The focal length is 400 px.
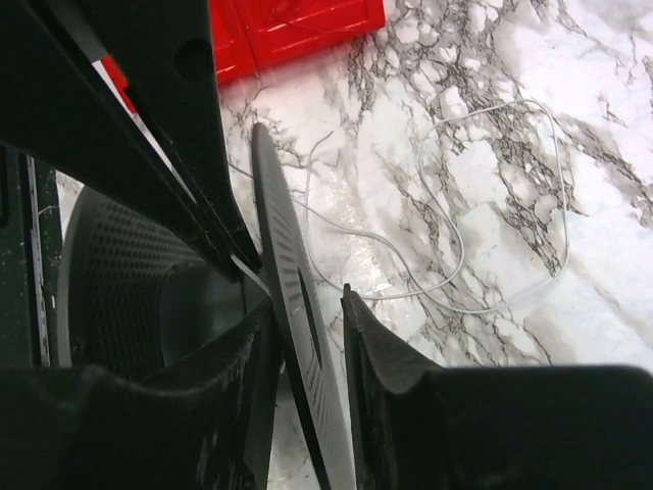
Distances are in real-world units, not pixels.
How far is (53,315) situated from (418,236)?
32.1cm

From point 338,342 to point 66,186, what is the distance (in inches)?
11.31

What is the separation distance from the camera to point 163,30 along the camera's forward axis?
67 millimetres

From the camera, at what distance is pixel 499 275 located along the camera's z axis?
0.998 feet

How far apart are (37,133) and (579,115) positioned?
387 millimetres

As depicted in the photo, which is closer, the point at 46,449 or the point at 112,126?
the point at 46,449

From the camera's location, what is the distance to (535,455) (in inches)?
1.17

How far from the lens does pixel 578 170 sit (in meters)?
0.322

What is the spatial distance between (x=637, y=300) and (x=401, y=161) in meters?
0.204

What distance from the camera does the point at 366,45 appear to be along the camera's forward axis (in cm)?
38.0

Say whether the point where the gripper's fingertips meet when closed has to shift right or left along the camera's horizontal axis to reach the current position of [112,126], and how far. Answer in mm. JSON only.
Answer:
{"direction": "left", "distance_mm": 35}

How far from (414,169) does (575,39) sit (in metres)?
0.197

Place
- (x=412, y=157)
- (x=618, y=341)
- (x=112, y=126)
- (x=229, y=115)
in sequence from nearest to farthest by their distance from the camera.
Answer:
1. (x=112, y=126)
2. (x=618, y=341)
3. (x=412, y=157)
4. (x=229, y=115)

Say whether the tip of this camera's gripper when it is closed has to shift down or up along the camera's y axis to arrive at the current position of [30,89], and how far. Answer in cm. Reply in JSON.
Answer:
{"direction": "up", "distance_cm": 4.4}

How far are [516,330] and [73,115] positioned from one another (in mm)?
299

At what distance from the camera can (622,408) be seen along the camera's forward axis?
0.032m

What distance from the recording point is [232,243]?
120 millimetres

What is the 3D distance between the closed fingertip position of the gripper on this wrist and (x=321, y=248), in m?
0.177

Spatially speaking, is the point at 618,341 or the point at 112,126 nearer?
the point at 112,126

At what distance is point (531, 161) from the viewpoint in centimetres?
32.9

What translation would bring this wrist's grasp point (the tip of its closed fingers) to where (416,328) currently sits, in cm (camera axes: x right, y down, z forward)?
(7.1, 4.1, 15.0)

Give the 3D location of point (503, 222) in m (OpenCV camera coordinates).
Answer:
(0.138, -0.020, 0.316)

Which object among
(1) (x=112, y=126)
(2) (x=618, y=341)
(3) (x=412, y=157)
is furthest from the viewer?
(3) (x=412, y=157)

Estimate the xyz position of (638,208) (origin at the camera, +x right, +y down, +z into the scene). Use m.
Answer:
(0.241, -0.030, 0.308)

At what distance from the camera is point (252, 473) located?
8.7 cm

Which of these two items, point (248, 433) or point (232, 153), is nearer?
point (248, 433)

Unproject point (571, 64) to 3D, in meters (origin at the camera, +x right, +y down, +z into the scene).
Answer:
(0.216, -0.162, 0.352)
